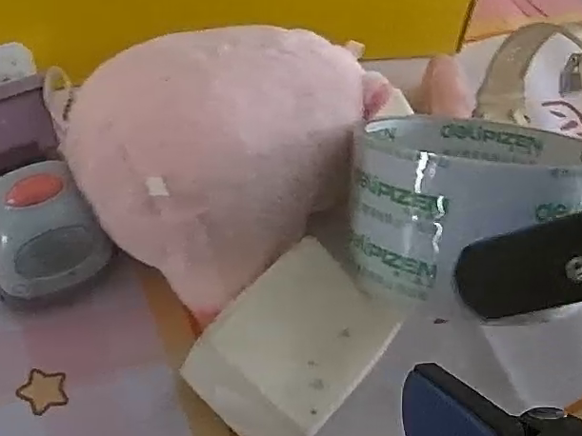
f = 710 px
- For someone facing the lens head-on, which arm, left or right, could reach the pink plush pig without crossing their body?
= right
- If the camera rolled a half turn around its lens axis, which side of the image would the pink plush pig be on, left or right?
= right
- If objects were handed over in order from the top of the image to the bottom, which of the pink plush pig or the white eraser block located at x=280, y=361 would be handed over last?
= the white eraser block
